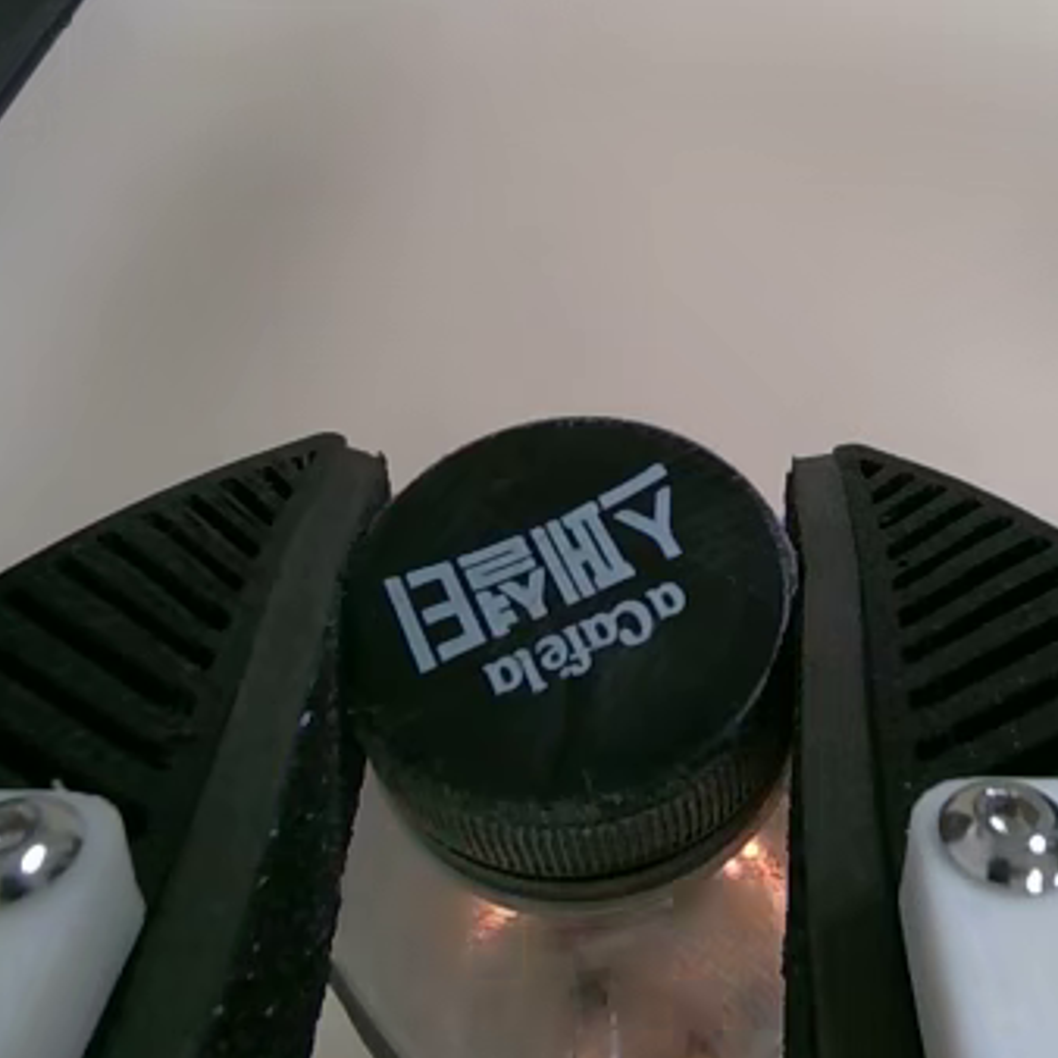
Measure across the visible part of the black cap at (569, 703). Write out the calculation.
True size ≈ 4.2 cm
Endpoints: (569, 421), (569, 893)
Apparent size = 893 − 421 = 472 px
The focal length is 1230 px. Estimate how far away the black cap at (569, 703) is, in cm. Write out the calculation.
Distance from the camera = focal length × true size ÷ apparent size = 1230 × 4.2 ÷ 472 = 10.9 cm
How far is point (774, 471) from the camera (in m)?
0.33
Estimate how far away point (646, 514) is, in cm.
11.1
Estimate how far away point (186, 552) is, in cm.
10.4
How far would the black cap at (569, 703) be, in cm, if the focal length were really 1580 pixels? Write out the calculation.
Distance from the camera = focal length × true size ÷ apparent size = 1580 × 4.2 ÷ 472 = 14.1 cm
